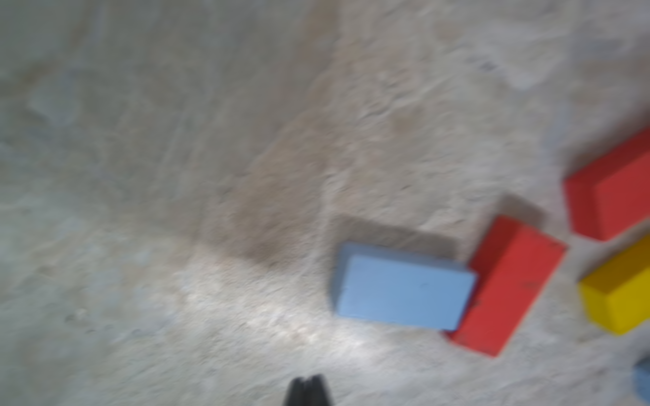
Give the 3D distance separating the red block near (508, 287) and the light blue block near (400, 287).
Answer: Straight line: 5.3 cm.
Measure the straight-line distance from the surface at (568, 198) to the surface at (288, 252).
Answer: Approximately 13.4 cm.
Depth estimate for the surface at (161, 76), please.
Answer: I'd say 9.8 cm.
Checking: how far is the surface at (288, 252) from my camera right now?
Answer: I'd estimate 12.0 cm.
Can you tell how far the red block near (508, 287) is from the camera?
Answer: Estimated at 12.9 cm.
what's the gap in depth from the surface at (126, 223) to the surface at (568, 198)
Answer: Estimated 3.3 cm.
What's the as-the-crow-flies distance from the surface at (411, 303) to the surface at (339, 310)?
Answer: Estimated: 3.2 cm.
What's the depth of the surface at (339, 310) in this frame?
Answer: The camera is 11.5 cm from the surface at (339, 310).
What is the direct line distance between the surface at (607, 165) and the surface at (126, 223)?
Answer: My estimate is 20.6 cm.
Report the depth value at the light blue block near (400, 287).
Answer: Roughly 11.8 cm from the viewpoint.
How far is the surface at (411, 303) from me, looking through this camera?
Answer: The depth is 12.1 cm.
